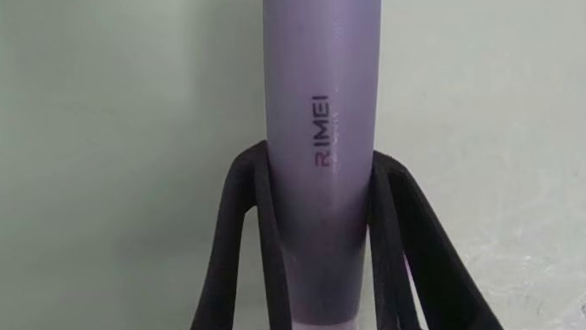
point (x=72, y=90) observed depth - 0.154 metres
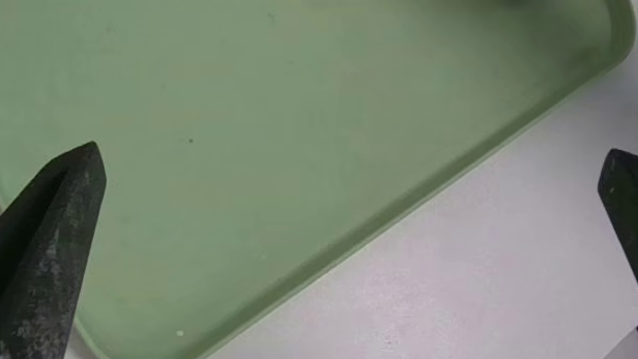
point (x=318, y=200) observed depth - 0.339 metres
